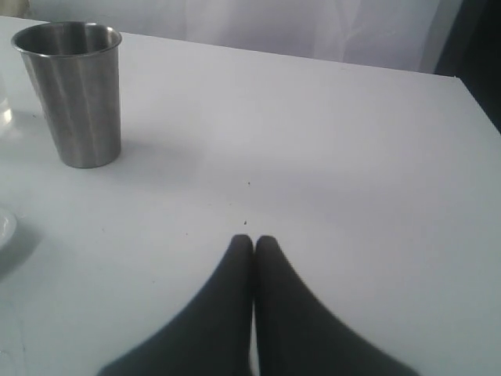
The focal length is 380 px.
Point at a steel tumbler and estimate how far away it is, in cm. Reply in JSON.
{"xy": [74, 94], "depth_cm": 33.8}
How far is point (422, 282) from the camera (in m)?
0.317
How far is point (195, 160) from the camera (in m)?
0.424
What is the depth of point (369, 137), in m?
0.499
